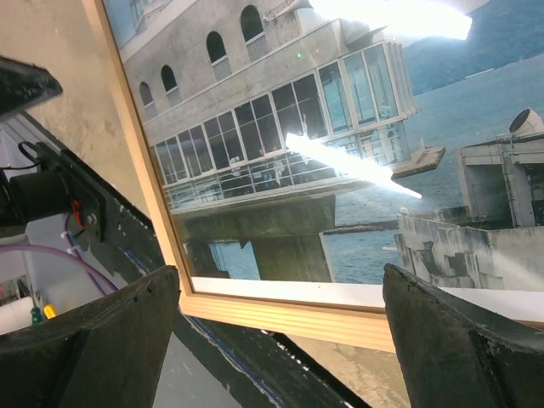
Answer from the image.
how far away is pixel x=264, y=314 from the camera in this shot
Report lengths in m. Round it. 0.27
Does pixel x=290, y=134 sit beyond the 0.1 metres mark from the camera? Yes.
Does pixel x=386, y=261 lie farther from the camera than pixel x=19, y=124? No.
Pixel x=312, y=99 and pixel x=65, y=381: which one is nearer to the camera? pixel x=65, y=381
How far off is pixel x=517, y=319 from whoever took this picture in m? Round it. 0.16
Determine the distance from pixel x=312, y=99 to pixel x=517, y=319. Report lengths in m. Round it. 0.15
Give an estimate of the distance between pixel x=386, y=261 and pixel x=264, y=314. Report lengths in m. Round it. 0.11
